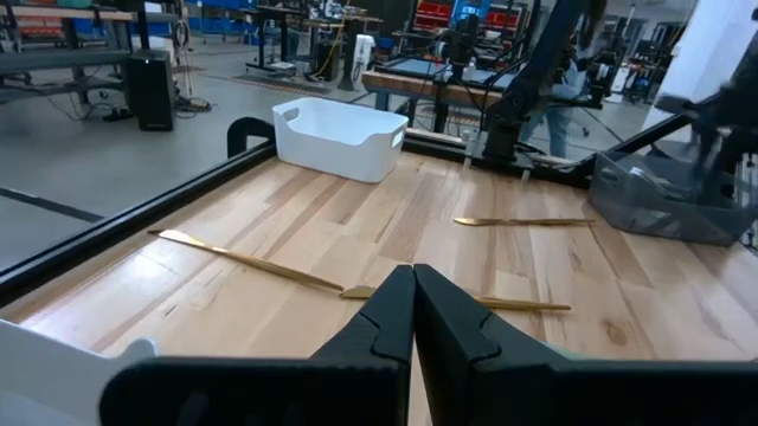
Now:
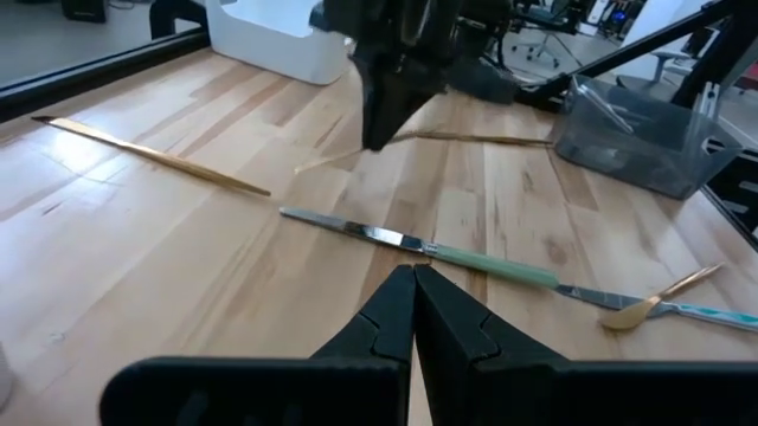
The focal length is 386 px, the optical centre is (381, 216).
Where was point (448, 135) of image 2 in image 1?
[494, 221]
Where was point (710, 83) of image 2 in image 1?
[746, 154]
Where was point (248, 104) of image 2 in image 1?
[313, 206]
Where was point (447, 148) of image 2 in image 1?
[494, 233]
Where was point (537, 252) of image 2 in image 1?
[595, 335]
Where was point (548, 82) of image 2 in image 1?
[583, 162]
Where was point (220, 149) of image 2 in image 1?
[296, 249]
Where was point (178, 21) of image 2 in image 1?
[249, 138]
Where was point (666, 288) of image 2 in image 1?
hidden
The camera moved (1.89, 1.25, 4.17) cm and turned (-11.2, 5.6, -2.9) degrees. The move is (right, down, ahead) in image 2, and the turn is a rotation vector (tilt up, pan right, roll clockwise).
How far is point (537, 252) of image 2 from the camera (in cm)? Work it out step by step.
Match in image 1: (595, 335)
Lens distortion: small
With the camera's turn undone = (595, 335) rotated by (11.2, -5.6, 2.9) degrees = (537, 261)
Shift in y = 261 − 252 = 9 px, too small to triangulate
Estimated depth ≈ 33.5 cm
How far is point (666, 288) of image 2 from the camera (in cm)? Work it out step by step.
Match in image 1: hidden, so can't triangulate
Estimated depth ≈ 33.6 cm
